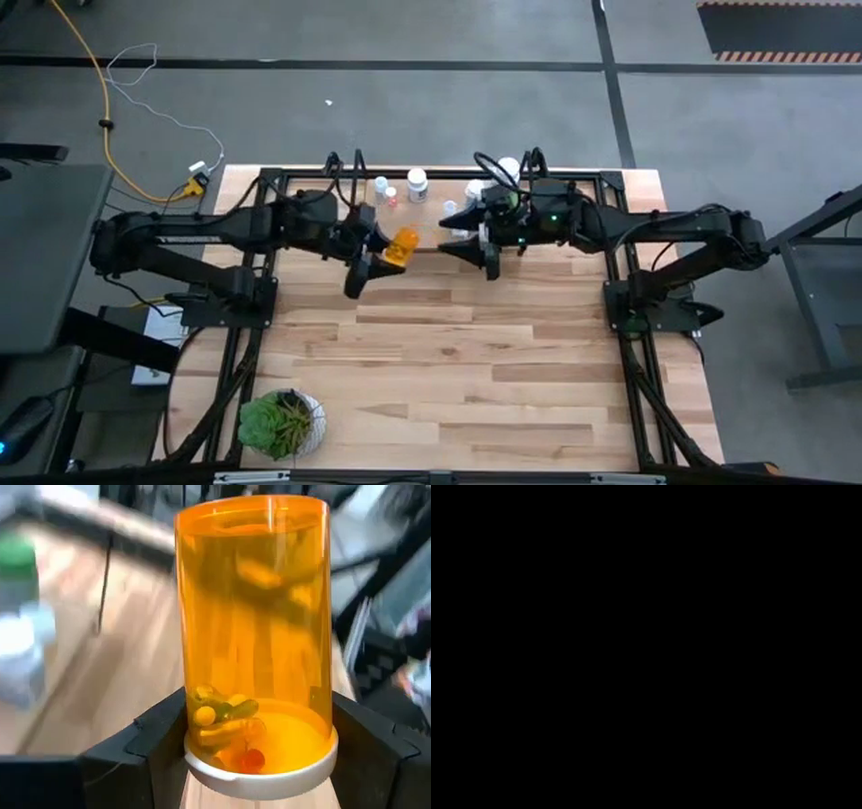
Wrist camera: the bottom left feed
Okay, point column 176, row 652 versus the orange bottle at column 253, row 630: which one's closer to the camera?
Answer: the orange bottle at column 253, row 630
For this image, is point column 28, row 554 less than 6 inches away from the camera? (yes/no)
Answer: no
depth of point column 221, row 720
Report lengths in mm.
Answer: about 75 millimetres
